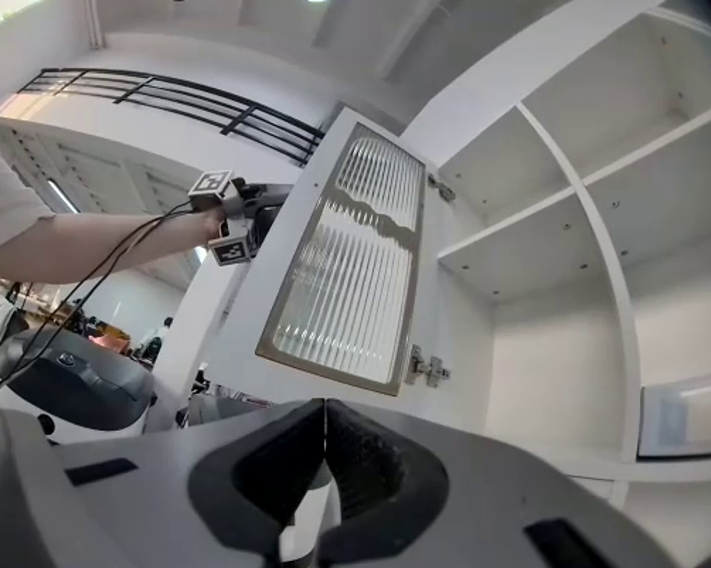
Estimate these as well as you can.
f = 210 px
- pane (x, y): (347, 262)
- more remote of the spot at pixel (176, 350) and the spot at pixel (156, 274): the spot at pixel (156, 274)
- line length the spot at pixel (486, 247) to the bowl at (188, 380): not in the image
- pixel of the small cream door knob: not found
